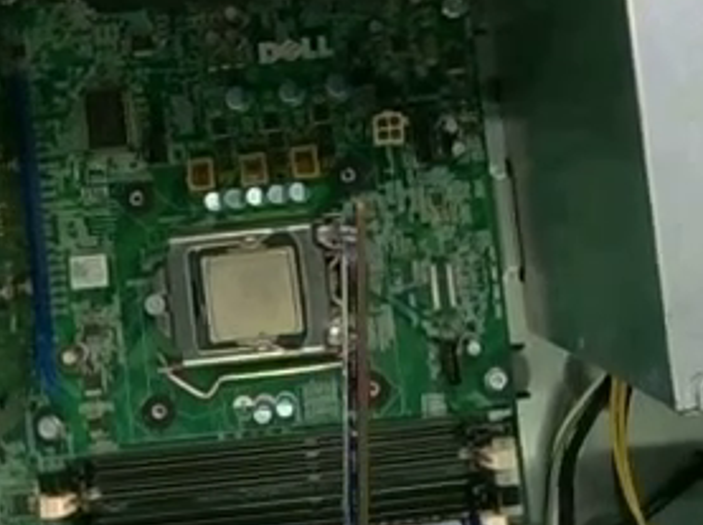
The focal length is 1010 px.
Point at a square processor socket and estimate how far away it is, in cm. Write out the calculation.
Location: (244, 287)
Endpoints: (172, 302), (326, 289)
Apparent size = √((326 - 172)² + (302 - 289)²) = 155 px
True size ≈ 5.3 cm
Depth = focal length · true size / apparent size = 1010 · 5.3 / 155 = 34.5 cm
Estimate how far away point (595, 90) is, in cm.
24.6
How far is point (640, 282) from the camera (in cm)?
22.5
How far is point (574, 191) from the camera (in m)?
0.277
